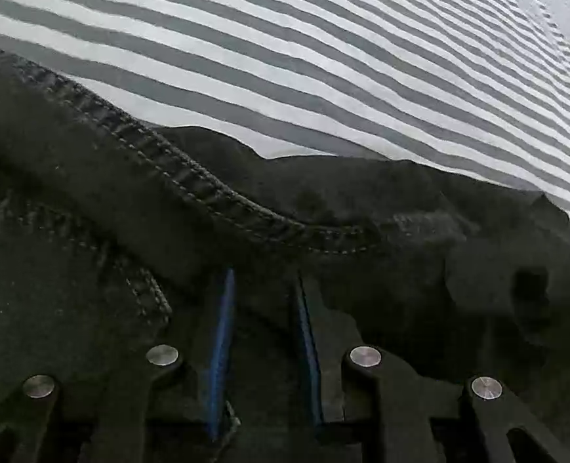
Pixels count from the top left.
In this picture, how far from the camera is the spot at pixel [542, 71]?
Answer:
Close to 12 in.
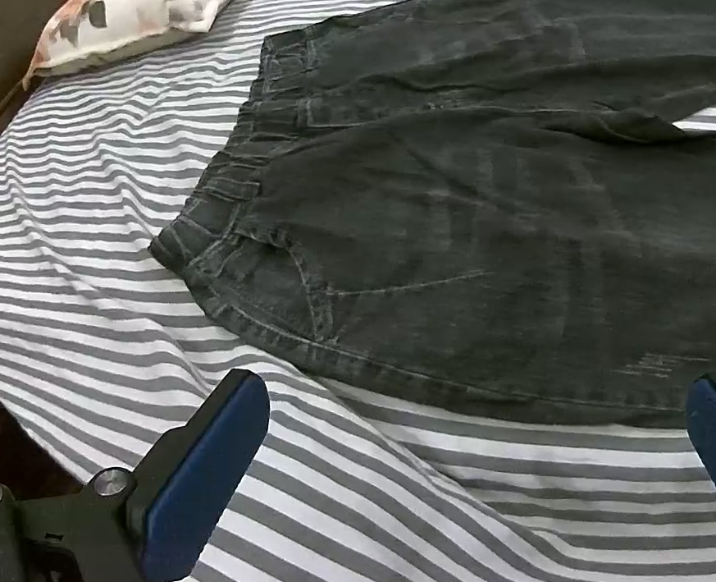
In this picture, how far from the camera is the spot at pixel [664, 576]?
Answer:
Close to 7 in.
